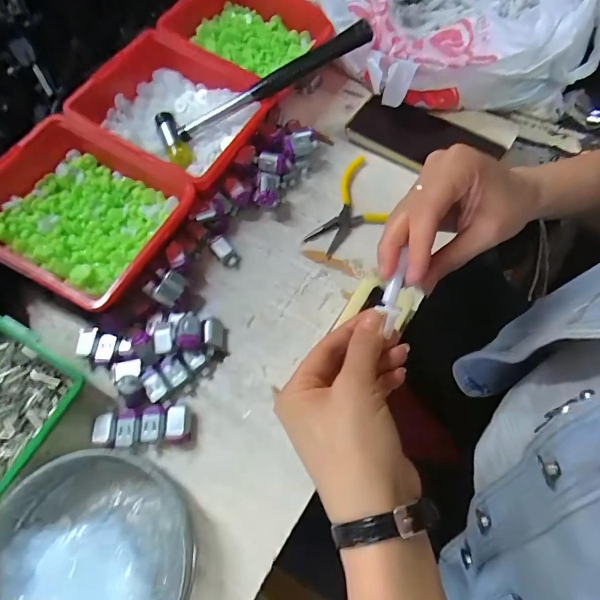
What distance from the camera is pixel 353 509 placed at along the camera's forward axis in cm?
17.9

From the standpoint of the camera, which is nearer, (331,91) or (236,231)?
(236,231)

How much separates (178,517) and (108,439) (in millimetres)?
80

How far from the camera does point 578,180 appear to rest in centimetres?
28.4

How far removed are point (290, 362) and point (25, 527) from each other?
0.231 meters

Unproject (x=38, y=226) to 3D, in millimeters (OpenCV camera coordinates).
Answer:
(-239, -67, 354)

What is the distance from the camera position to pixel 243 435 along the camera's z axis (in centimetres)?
31.4

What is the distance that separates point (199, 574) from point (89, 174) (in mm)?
363

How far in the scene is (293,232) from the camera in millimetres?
396

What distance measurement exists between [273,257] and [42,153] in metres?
0.245

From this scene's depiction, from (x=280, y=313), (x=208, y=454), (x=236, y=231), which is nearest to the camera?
(x=208, y=454)

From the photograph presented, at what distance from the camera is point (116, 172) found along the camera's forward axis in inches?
15.37

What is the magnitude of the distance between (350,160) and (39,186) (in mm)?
317

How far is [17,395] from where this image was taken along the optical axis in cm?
31.0

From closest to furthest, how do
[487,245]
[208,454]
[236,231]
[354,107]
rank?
[487,245], [208,454], [236,231], [354,107]

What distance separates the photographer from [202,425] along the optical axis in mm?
318

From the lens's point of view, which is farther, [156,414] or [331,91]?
[331,91]

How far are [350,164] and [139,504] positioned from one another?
37.4cm

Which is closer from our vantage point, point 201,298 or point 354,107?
point 201,298

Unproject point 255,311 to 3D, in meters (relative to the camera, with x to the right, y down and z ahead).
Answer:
(-0.042, 0.011, 0.361)

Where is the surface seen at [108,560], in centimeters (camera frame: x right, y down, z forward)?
(-13.5, 18.3, 27.4)

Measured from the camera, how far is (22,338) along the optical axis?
1.021 feet

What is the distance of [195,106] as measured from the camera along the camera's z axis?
0.432 m
